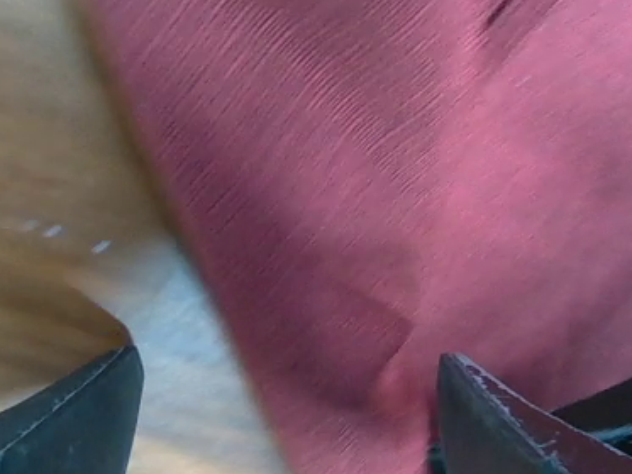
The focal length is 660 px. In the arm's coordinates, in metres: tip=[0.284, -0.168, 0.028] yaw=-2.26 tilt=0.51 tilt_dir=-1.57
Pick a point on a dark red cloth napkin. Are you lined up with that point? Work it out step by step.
Dark red cloth napkin: pixel (509, 109)
Going straight down, the gripper lands at: (261, 328)
Offset right in the image ≈ 0.066 m
Offset up in the image ≈ 0.048 m
Image right, in the arm's axes = (cos(yaw), sin(yaw)) = (cos(-2.26), sin(-2.26)) = (-0.636, -0.772)
Image up, in the arm's axes = (-sin(yaw), cos(yaw)) = (0.772, -0.636)
Move = offset right * image right + offset up * image up = 0.066 * (-0.636, -0.772) + 0.048 * (0.772, -0.636) = (-0.005, -0.081) m
Goal = tip + move = (0.284, -0.168) + (-0.005, -0.081) = (0.279, -0.249) m
Distance to move = sqrt((-0.005)^2 + (-0.081)^2) = 0.081 m
Lined up (within 0.02 m)? 0.081 >= 0.02, so no
